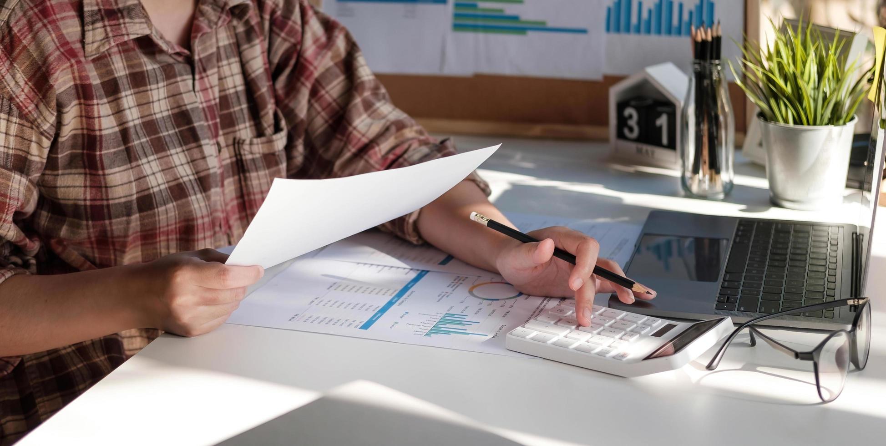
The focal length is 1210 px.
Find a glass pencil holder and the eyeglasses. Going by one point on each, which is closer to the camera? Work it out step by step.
Glass pencil holder: pixel (707, 133), depth ≈ 131.0 cm
Eyeglasses: pixel (826, 350), depth ≈ 82.0 cm
Depths: 82.0 < 131.0
Closer to the camera: eyeglasses
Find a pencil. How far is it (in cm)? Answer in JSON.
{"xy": [559, 253], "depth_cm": 96.0}
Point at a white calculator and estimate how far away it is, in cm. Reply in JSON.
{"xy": [616, 341], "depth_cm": 87.3}
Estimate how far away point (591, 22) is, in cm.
163.3
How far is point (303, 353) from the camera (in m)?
0.885
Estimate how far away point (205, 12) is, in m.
1.162
